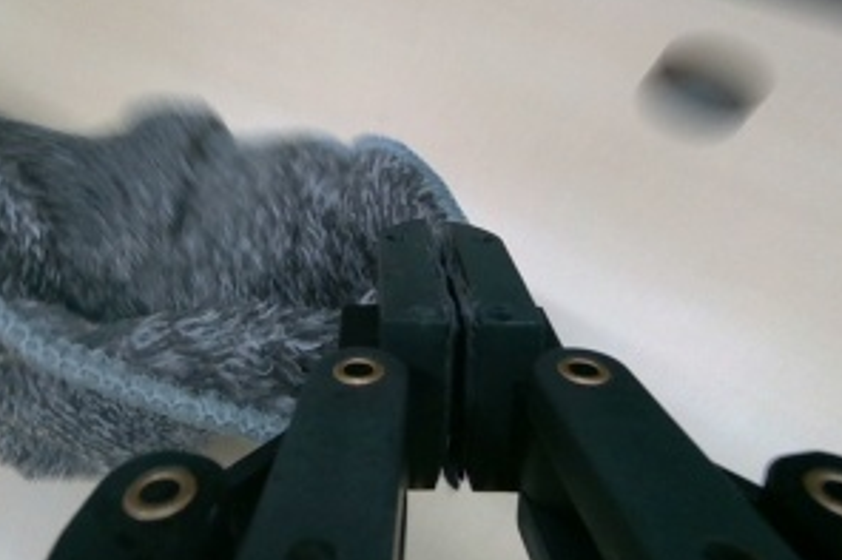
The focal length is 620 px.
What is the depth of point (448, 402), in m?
0.083
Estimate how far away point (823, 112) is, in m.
0.287
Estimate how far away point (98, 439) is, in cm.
18.7
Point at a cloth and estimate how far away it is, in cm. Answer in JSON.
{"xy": [103, 274], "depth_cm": 22.3}
